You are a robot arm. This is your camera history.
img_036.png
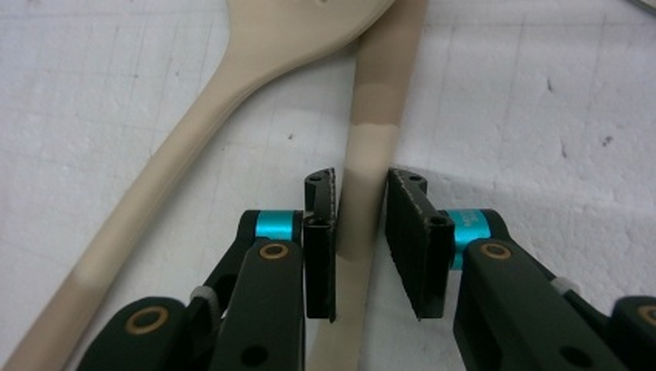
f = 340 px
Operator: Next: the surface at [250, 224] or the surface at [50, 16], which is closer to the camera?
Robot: the surface at [250, 224]
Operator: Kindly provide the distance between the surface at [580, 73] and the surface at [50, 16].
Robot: 247 mm
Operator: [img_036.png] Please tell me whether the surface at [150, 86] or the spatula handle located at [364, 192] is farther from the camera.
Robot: the surface at [150, 86]
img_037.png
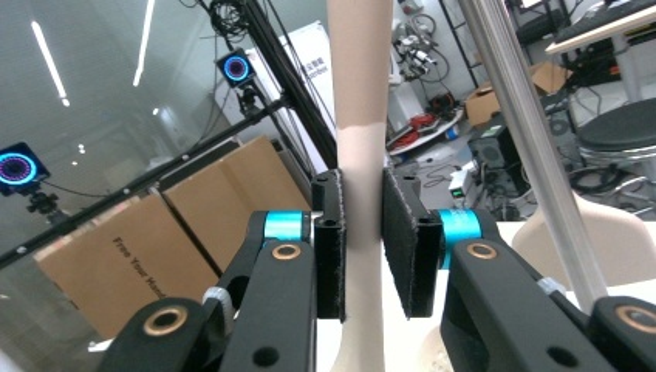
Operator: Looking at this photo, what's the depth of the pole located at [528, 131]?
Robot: 184 mm
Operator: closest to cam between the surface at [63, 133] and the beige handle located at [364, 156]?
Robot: the beige handle located at [364, 156]
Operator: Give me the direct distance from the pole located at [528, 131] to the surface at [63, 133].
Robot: 2946 mm
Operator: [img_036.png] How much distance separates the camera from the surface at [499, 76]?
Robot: 98 mm
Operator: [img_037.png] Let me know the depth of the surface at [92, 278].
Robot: 1758 mm
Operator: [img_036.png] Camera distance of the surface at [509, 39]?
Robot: 98 mm
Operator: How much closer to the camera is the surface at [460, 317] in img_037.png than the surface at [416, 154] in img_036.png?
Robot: 34 mm
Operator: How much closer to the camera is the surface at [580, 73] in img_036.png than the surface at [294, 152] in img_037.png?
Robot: 1582 mm
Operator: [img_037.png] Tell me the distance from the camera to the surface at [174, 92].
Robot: 2725 mm
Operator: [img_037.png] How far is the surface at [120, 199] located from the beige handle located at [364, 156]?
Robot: 1356 mm
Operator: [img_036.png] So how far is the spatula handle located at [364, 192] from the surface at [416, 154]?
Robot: 23 mm
